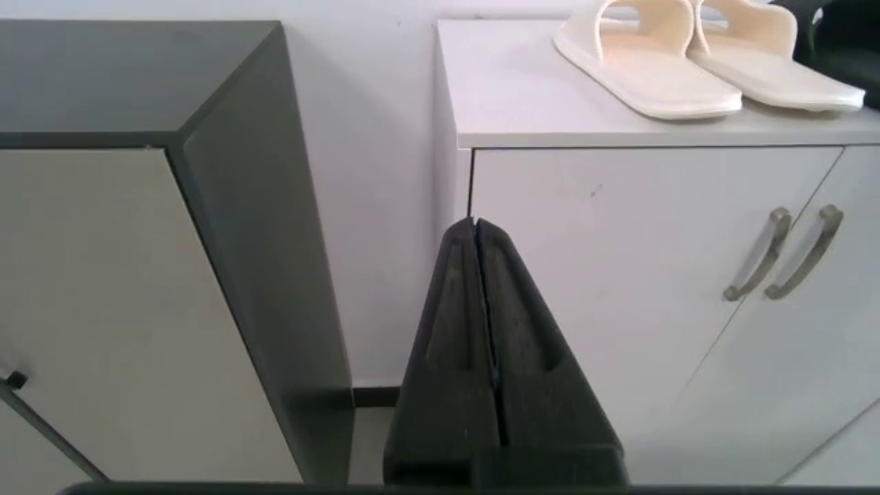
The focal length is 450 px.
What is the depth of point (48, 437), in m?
0.370
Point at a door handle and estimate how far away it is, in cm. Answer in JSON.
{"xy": [829, 213], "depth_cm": 21.9}
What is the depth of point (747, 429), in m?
0.412
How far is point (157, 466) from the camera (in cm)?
41.8
